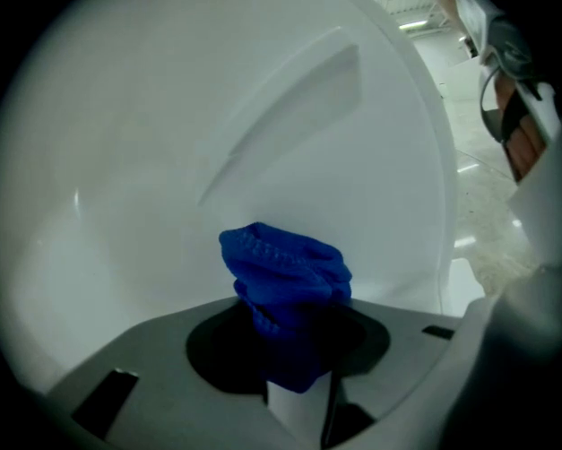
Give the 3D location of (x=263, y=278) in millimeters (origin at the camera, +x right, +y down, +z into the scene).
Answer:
(-10, 31, 75)

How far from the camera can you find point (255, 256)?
73 millimetres

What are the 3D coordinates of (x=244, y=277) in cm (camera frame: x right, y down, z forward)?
(-2.2, 3.1, 7.5)

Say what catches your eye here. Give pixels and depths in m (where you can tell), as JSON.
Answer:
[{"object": "bunched blue cloth", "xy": [287, 271], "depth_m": 0.074}, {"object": "white cabinet wall", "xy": [219, 114]}]

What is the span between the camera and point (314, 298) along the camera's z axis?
74 millimetres

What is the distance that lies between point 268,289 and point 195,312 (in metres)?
0.04

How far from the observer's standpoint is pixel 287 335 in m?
0.07

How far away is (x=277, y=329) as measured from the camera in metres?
0.07

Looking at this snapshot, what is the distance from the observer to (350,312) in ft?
0.20

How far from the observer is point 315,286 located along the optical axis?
74 millimetres

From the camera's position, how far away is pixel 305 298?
7.3cm

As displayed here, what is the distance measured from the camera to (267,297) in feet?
0.24

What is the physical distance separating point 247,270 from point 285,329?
4.2 centimetres
